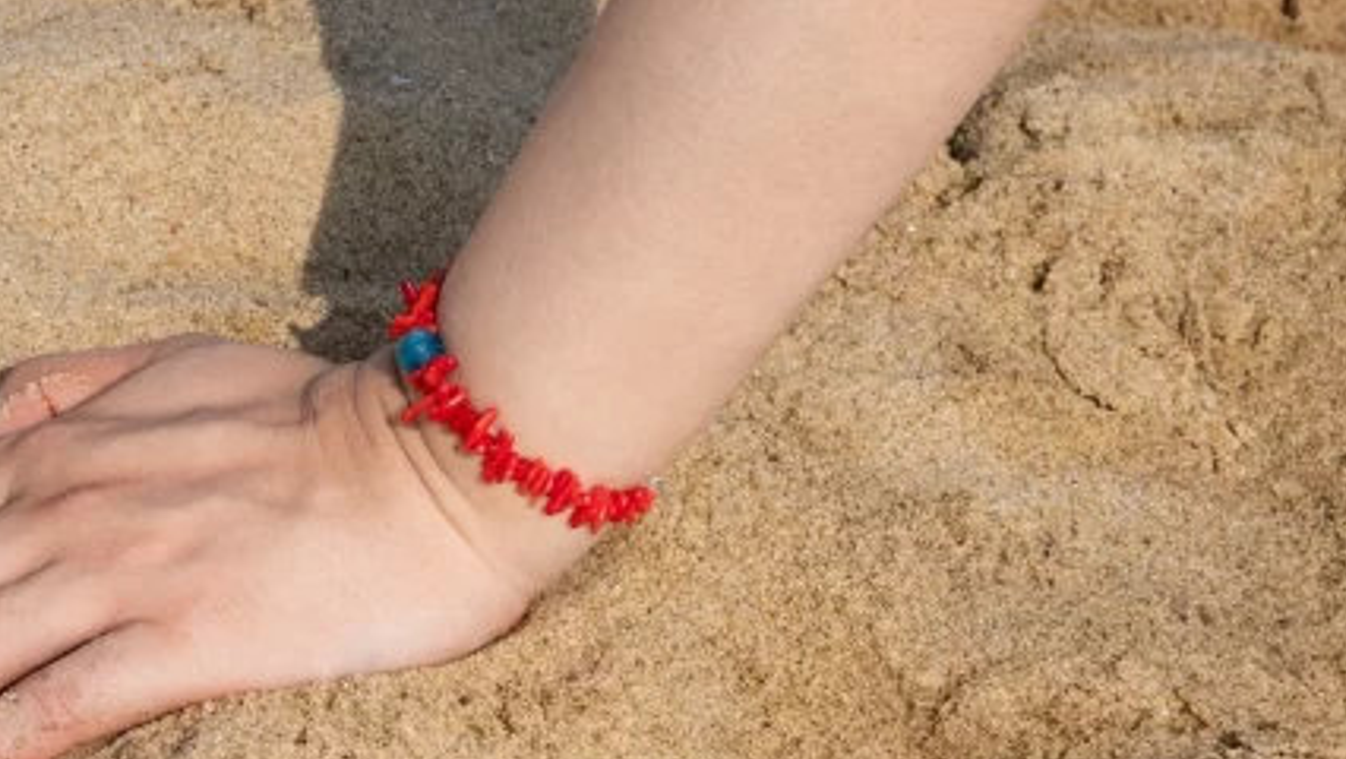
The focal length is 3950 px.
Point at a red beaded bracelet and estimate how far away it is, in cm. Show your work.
Location: (488, 425)
Opposite edges: (390, 327), (601, 526)
Size in pixels = sqrt((601 - 390)^2 + (526 - 327)^2) = 290 px
True size: about 5.4 cm
Depth = focal length * true size / size in pixels = 3950 * 5.4 / 290 = 73.6 cm
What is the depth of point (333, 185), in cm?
87.2
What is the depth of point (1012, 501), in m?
0.79
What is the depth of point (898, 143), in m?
0.68
